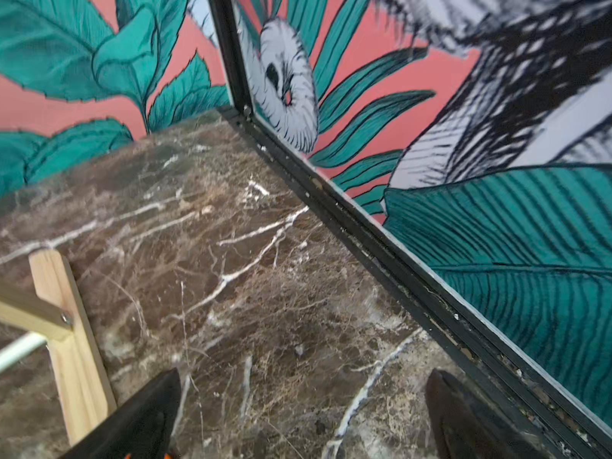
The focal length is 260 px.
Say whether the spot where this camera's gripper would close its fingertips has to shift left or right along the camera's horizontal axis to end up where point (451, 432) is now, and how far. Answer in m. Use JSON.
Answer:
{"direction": "right", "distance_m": 0.047}

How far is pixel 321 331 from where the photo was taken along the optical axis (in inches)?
9.29

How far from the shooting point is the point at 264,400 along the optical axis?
0.21 meters

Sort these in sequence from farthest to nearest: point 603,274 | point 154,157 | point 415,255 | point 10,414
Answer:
point 154,157 → point 415,255 → point 10,414 → point 603,274

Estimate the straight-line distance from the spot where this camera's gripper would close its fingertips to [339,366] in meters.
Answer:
0.14

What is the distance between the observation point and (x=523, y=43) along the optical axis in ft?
0.51

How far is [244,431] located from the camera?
194 mm

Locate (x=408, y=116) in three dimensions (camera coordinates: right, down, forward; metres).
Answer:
(0.095, -0.097, 0.242)

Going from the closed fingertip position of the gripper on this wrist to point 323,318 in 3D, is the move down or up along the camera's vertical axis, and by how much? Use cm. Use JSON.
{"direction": "down", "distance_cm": 2.6}

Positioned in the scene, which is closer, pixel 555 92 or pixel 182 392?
pixel 555 92

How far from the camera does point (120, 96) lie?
1.379 feet

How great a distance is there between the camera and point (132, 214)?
1.092 ft

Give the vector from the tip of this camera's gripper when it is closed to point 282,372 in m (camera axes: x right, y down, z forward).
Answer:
(-0.019, 0.062, 0.123)

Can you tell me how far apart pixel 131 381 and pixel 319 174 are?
1.129 feet

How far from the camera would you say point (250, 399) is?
0.21m

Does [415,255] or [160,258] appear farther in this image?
[415,255]

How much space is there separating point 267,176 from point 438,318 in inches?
10.36

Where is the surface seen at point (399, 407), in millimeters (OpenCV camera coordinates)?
(73, 130, 200)

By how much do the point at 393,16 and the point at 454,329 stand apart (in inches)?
10.28

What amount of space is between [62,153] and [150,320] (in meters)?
0.36

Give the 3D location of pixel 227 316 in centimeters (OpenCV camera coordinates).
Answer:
(-7.7, 8.0, 24.8)

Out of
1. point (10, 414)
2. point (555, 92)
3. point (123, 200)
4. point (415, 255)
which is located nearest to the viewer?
point (555, 92)

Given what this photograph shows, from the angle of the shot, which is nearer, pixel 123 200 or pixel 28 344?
pixel 28 344

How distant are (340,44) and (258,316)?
10.68 inches

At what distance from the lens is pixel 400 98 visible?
0.24 meters

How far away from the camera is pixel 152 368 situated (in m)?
0.22

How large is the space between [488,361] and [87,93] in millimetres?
608
